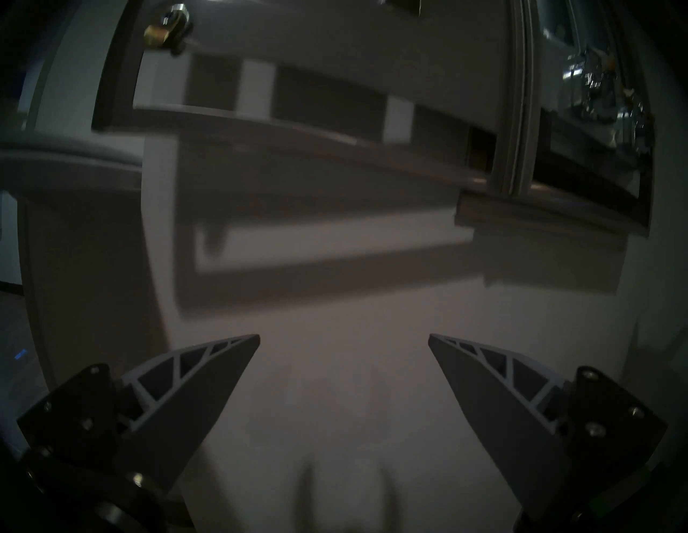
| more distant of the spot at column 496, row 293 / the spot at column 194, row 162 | the spot at column 496, row 293 |
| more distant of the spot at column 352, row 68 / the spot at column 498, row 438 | the spot at column 352, row 68 |
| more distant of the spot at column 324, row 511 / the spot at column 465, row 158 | the spot at column 324, row 511 |
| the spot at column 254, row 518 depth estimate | 246 mm |
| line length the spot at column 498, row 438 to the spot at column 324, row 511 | 315 mm |
